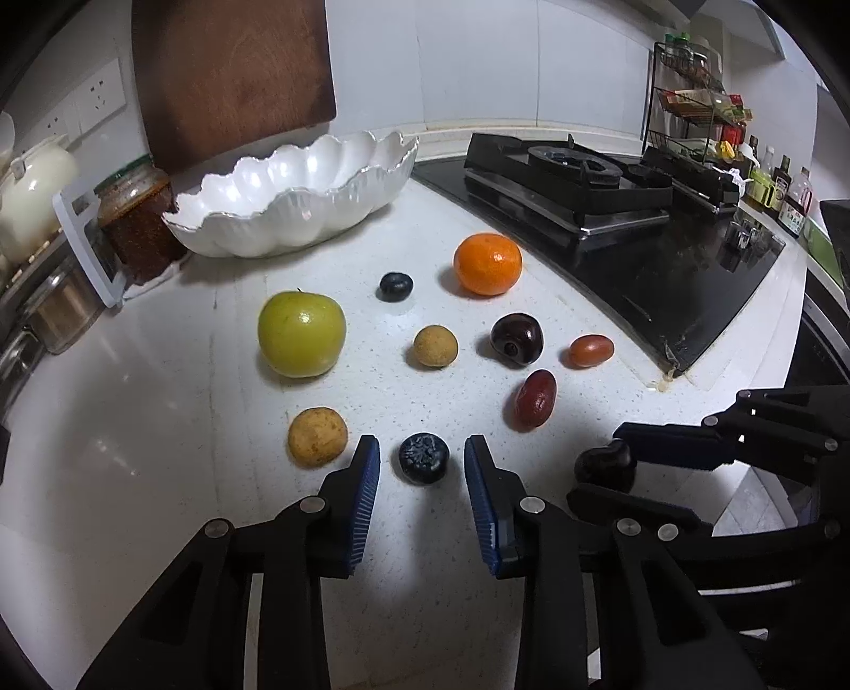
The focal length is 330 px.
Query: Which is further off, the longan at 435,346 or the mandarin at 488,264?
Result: The mandarin is deeper.
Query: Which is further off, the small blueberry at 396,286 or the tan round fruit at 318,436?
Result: The small blueberry is deeper.
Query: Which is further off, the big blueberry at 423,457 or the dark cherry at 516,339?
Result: The dark cherry is deeper.
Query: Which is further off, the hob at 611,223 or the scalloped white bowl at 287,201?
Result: The hob is deeper.
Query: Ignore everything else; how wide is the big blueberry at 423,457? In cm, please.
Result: Approximately 2.1 centimeters.
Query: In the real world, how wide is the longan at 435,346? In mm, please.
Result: That'd be about 23 millimeters.
